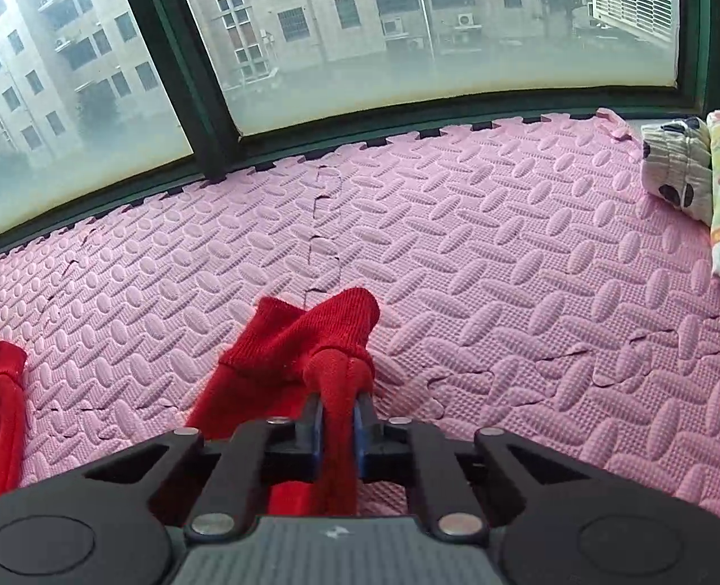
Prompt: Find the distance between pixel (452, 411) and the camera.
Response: That's 188 mm.

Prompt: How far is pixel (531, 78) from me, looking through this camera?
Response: 398 mm from the camera.

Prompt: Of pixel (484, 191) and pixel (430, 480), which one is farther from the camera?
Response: Pixel (484, 191) lies farther out.

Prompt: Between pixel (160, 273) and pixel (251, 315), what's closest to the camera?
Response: Pixel (251, 315) is nearer the lens.

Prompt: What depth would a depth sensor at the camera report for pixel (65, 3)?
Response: 302 mm or so.

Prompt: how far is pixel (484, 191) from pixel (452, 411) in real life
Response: About 183 mm, straight-line.

